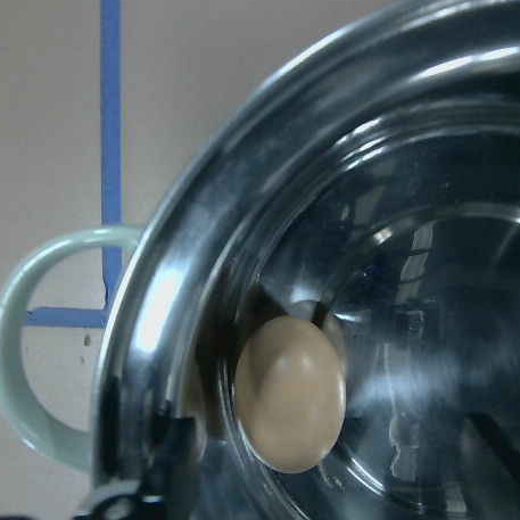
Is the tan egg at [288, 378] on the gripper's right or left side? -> left
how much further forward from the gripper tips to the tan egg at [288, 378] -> approximately 2.8 cm
